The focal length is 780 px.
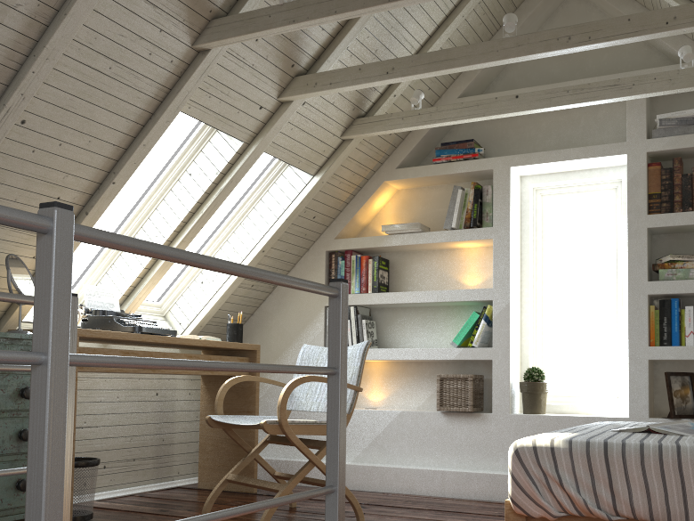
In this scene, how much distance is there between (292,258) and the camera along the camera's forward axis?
472 cm

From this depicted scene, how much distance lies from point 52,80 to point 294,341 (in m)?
2.32

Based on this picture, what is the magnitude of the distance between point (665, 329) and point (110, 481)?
2.90m

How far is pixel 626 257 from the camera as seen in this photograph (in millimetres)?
4088

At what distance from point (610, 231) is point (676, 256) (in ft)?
1.90

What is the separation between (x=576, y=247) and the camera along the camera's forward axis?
4.38 metres

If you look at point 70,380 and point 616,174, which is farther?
point 616,174

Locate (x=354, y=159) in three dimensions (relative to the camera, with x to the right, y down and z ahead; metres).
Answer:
(0.04, -0.55, 4.40)

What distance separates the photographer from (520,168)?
4.28m

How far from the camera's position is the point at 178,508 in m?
3.62

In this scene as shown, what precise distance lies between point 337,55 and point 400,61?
1.26 ft

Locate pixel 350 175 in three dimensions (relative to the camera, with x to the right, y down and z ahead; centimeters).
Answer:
(2, -48, 447)

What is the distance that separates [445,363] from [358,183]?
3.80ft

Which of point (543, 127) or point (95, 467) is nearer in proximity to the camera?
point (95, 467)

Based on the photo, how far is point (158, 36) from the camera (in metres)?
2.97

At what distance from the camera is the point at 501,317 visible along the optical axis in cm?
415

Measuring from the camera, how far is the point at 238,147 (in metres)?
3.70

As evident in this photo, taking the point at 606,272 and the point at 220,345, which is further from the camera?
the point at 606,272

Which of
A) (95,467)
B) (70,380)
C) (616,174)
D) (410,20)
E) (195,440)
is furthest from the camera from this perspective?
(195,440)

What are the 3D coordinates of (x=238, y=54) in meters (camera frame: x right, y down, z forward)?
(-0.44, -0.83, 3.29)

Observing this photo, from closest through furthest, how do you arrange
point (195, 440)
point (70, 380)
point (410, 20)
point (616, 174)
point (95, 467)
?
1. point (70, 380)
2. point (95, 467)
3. point (410, 20)
4. point (616, 174)
5. point (195, 440)

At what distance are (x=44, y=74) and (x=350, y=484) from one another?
268cm

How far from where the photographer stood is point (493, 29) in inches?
172
